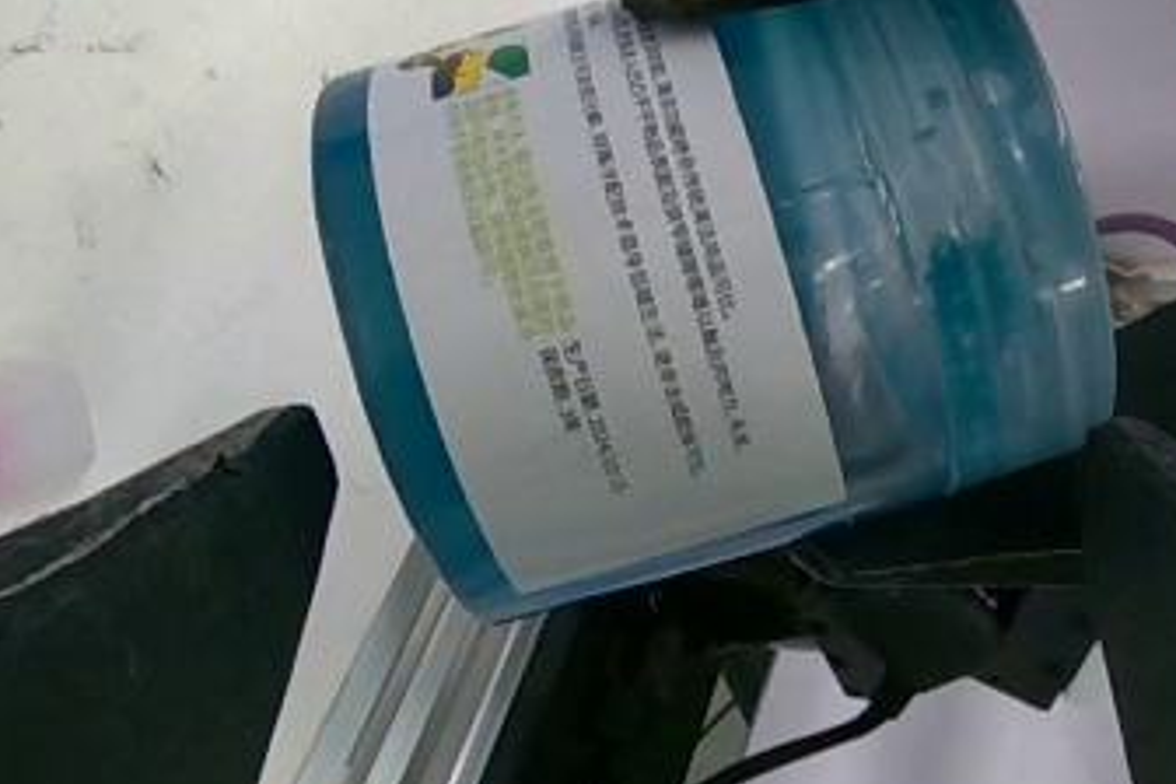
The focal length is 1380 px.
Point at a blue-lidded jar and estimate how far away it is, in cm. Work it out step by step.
Pixel: (925, 348)
Opposite edges: (353, 367), (1075, 167)
Size in pixels = sqrt((1075 - 353)^2 + (367 - 167)^2) = 749 px
Actual size ≈ 7.0 cm
Distance from the camera = focal length * actual size / size in pixels = 1380 * 7.0 / 749 = 12.9 cm
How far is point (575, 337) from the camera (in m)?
0.126
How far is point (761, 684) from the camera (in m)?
0.466
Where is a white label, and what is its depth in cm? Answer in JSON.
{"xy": [589, 274], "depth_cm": 12.6}
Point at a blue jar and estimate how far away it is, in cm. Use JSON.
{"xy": [901, 117], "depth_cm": 13.0}
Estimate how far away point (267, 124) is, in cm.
31.2
